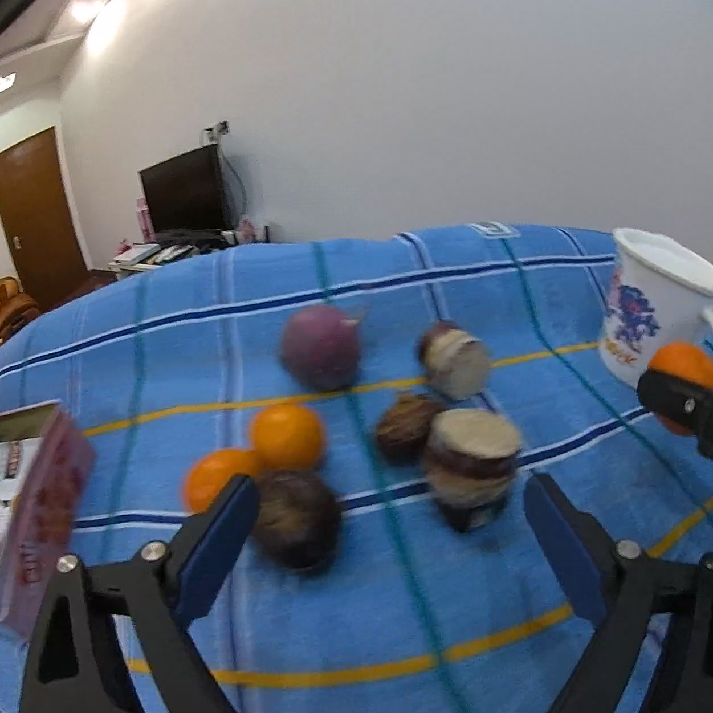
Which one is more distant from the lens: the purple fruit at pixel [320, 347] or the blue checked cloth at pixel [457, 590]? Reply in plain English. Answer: Of the two, the purple fruit at pixel [320, 347] and the blue checked cloth at pixel [457, 590], the farther is the purple fruit.
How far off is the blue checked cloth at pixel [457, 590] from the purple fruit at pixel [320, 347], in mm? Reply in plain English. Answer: The distance from the purple fruit at pixel [320, 347] to the blue checked cloth at pixel [457, 590] is 142 mm.
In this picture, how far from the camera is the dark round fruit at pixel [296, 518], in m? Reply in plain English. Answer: The distance from the camera to the dark round fruit at pixel [296, 518] is 0.126 m.
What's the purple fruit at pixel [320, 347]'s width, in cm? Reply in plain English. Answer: To grasp the purple fruit at pixel [320, 347], the gripper must open about 4.9 cm.
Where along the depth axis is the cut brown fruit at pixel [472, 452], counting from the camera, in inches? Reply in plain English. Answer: The camera sees the cut brown fruit at pixel [472, 452] at a depth of 5.0 in.
